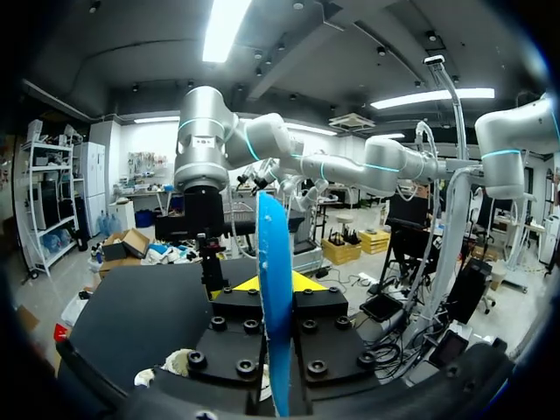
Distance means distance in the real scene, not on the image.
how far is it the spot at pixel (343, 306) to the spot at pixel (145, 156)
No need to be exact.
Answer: 204 inches
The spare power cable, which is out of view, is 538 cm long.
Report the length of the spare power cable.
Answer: 538 cm
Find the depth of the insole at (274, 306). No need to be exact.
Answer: 3 inches
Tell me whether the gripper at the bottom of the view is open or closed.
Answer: It looks closed, with its jaws together around a flat blue object.
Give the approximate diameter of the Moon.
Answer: The Moon is about 3,474 kilometres across.
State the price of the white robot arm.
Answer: I can't tell the arm's price from a photo.
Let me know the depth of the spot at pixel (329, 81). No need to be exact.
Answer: 139 inches
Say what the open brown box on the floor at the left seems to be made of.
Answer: It seems to be made of cardboard.
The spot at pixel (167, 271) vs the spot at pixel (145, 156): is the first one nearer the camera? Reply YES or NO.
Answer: YES
